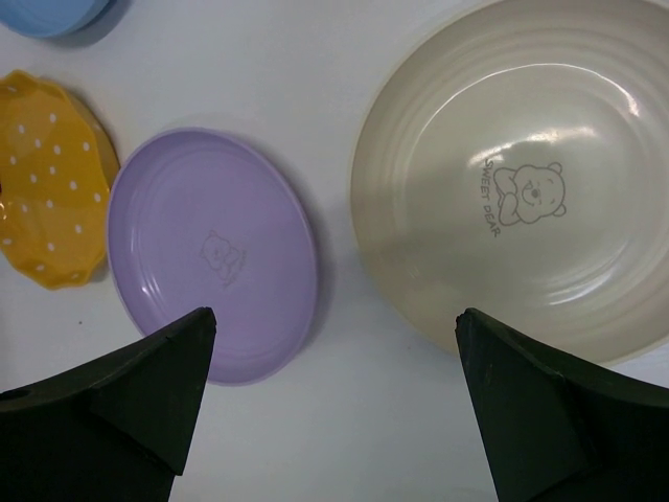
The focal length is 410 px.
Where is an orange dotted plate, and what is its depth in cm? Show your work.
Position in the image: (59, 164)
Edge pixels: (59, 87), (59, 287)
Apparent size = 287 - 87 = 200 px
True size ≈ 18.3 cm
Distance = focal length · true size / apparent size = 410 · 18.3 / 200 = 37.5 cm
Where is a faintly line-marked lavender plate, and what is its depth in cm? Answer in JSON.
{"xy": [207, 225], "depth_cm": 32.4}
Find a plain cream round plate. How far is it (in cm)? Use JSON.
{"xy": [509, 183], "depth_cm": 23.2}
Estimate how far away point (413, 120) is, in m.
0.24
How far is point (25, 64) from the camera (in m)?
0.38
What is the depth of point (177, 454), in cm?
11.3
